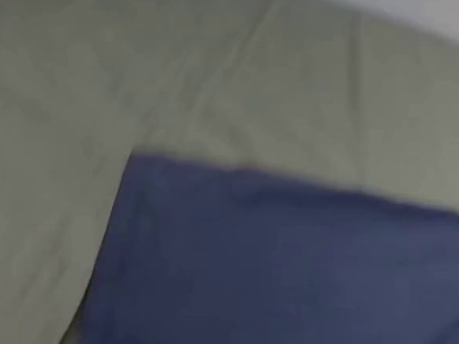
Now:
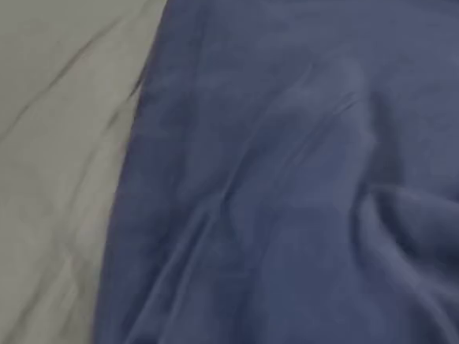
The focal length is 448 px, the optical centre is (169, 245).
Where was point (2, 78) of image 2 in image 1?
out of view
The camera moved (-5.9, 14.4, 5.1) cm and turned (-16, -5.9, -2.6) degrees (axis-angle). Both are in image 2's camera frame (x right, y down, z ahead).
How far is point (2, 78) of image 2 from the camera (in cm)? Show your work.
In image 1: out of view, so can't triangulate
Depth by eye ≈ 16.5 cm
